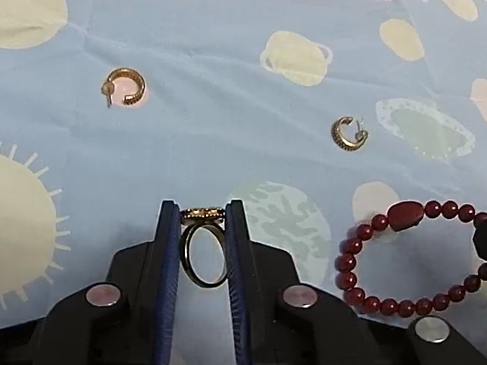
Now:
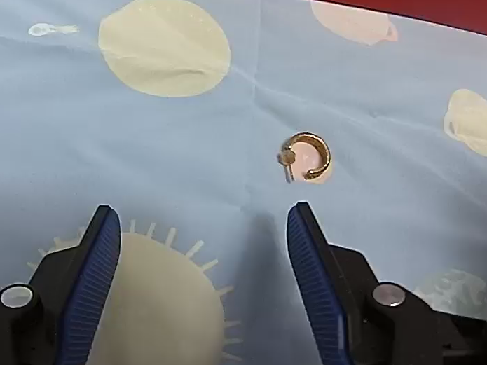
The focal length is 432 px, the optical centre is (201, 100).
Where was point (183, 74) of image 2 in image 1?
[28, 31]
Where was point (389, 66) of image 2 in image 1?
[210, 15]
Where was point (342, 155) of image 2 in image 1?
[157, 86]
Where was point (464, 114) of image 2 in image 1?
[283, 51]
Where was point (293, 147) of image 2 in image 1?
[114, 80]
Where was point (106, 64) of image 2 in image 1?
out of view
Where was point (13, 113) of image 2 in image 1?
out of view
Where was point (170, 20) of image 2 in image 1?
out of view
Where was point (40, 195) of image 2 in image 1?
out of view
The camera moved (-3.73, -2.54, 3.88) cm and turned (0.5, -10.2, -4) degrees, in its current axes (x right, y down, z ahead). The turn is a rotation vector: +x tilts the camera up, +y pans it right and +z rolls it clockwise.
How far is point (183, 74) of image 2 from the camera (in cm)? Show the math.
Match in image 1: (28, 31)
Lens distortion: too large to triangulate
Depth by eye ~ 16.5 cm
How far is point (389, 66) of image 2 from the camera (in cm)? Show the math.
Match in image 1: (210, 15)
Lens distortion: too large to triangulate
Depth by eye ~ 18.1 cm
